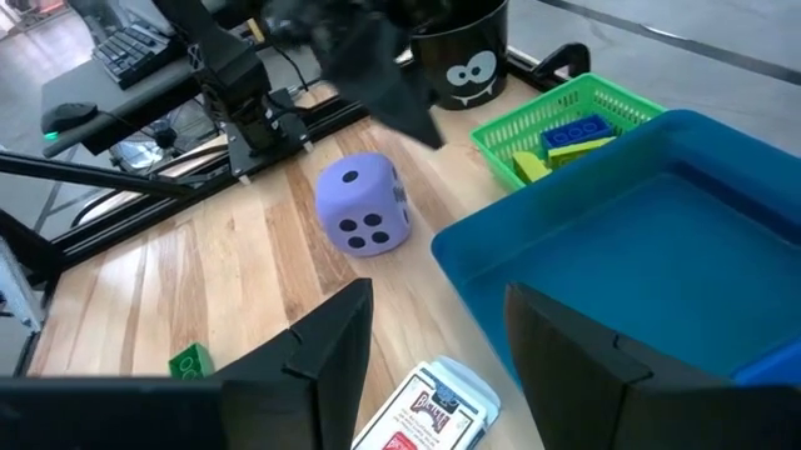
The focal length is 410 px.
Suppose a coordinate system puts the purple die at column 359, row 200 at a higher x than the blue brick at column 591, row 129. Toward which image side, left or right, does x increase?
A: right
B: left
B
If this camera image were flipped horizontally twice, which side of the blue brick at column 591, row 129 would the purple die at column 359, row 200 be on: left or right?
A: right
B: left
B
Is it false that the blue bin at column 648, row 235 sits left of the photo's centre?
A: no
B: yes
B
